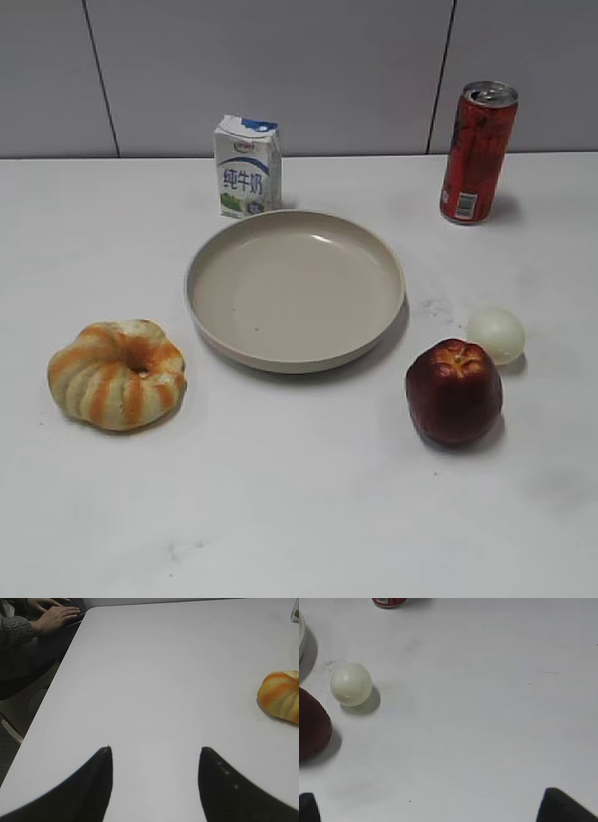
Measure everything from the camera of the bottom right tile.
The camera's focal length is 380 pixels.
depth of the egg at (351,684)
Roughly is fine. 40 centimeters
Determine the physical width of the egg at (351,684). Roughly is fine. 5 centimeters
